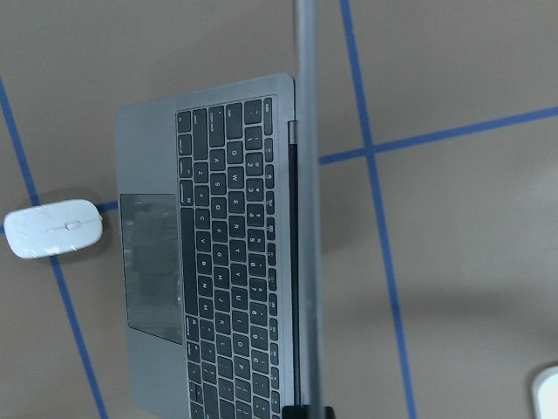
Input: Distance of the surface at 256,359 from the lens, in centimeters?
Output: I'd estimate 29.0 centimeters.
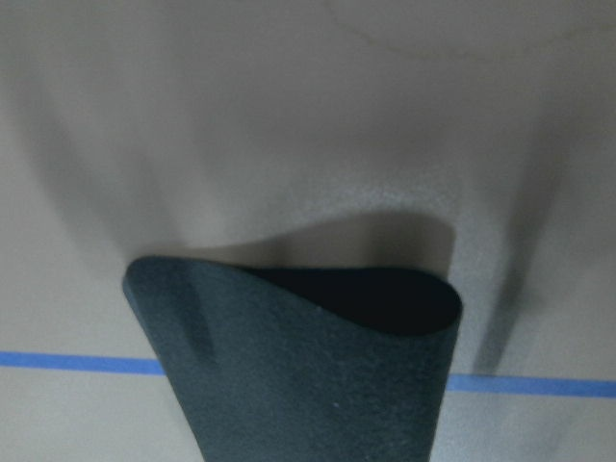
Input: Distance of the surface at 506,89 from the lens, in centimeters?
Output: I'd estimate 8.8 centimeters.
